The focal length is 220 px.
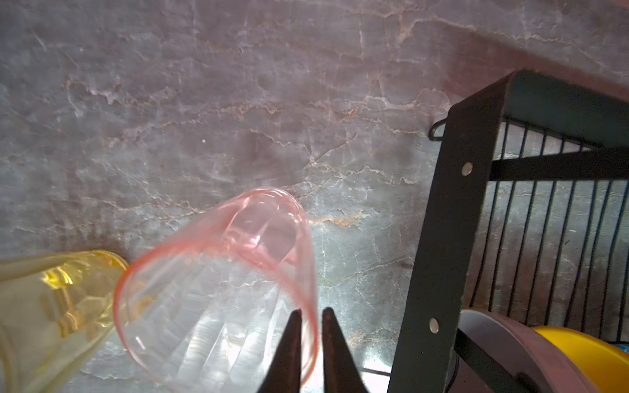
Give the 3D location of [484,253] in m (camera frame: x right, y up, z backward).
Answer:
(0.156, -0.050, -0.199)

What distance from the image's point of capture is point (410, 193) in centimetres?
19.7

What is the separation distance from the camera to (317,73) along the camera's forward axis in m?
0.19

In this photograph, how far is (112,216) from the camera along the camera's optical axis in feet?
0.57

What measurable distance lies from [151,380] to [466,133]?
0.30 meters

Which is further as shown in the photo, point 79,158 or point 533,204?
point 533,204

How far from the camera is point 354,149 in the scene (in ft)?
0.63

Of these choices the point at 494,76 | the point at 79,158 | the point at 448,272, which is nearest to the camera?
the point at 448,272

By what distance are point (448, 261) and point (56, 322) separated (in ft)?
0.71

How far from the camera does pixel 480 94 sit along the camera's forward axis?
0.15 m

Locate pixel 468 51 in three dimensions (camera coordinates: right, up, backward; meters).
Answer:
(0.142, 0.122, -0.200)

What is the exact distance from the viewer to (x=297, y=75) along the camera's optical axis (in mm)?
188

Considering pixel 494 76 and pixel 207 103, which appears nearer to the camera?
pixel 207 103

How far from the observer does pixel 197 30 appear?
0.591 ft

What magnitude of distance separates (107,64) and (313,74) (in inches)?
6.41

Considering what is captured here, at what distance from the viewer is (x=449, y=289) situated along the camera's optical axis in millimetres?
133

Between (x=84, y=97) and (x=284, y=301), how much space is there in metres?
0.22

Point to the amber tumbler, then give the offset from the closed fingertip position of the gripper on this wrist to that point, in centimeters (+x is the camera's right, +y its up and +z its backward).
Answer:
(51, 298), offset (-13.4, 0.1, -2.0)
